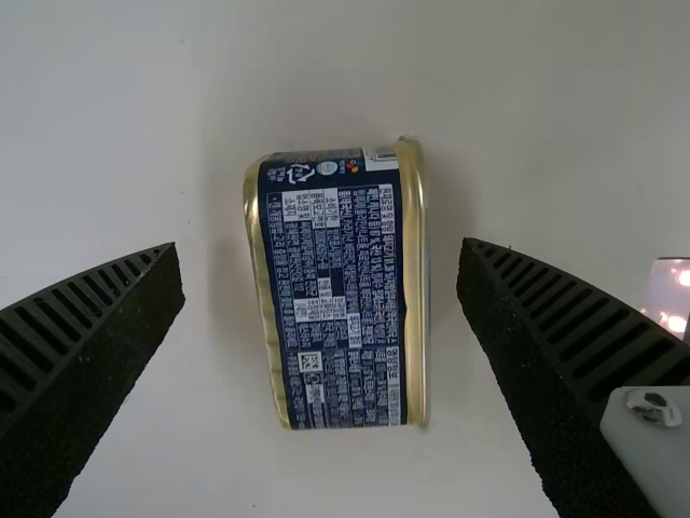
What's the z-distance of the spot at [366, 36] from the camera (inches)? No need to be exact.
about 6 in
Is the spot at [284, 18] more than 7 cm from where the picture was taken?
yes
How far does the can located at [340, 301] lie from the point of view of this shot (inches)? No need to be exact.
about 5 in
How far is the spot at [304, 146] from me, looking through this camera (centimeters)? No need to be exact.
about 16 cm
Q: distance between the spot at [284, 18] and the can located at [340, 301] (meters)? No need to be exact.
about 0.10 m
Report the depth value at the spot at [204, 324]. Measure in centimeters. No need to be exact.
about 18 cm
